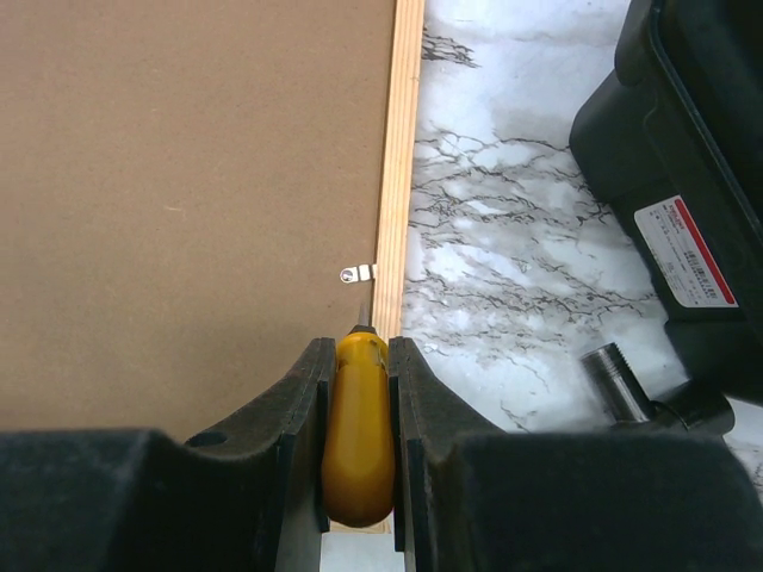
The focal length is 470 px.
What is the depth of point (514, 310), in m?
0.26
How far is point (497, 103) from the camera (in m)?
0.27
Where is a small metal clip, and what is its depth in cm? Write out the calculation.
Position in the image: (359, 274)
Endpoints: (340, 276), (374, 271)
Apparent size = √((374 − 340)² + (276 − 271)²) = 34 px
Physical size ≈ 1.9 cm
Distance from the camera = focal length × physical size ÷ apparent size = 470 × 1.9 ÷ 34 = 26.3 cm
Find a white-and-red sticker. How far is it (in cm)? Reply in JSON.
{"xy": [686, 253], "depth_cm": 21.5}
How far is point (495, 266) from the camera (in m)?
0.26
